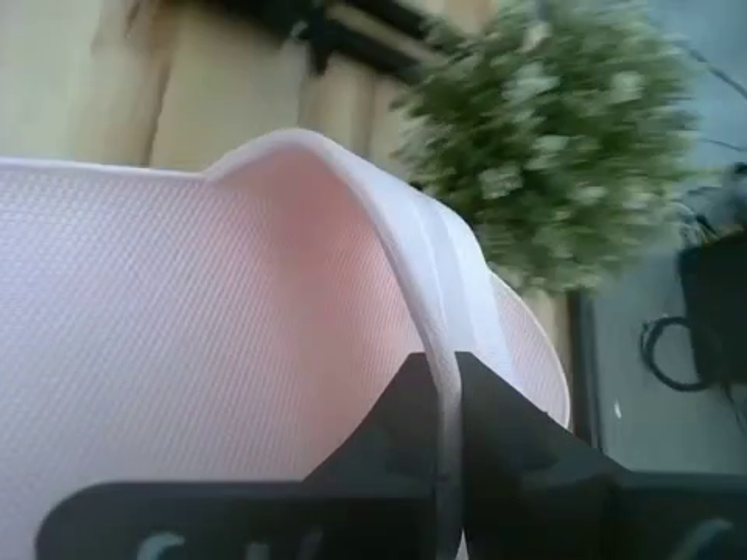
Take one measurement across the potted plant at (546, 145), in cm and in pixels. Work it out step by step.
Physical size: about 15.0 cm
Endpoints: (405, 141), (687, 149)
Size in the image = sqrt((687 - 405)^2 + (149 - 141)^2) = 282 px
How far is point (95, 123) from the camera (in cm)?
30.4
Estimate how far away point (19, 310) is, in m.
0.135
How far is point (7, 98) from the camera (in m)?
0.282
